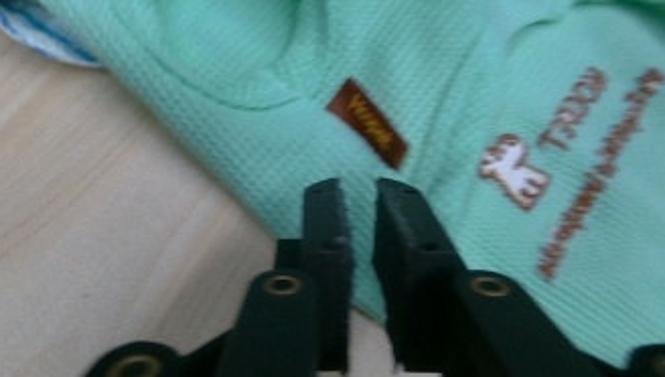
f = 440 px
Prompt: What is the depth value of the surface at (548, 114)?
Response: The surface at (548, 114) sits about 138 mm away.

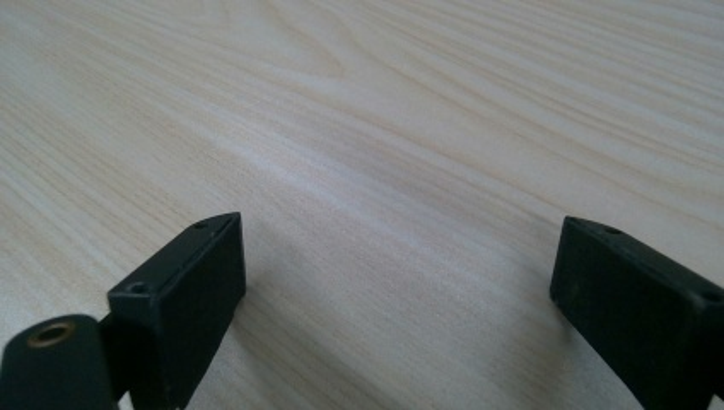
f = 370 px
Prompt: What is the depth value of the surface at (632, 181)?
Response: The surface at (632, 181) sits about 118 mm away.

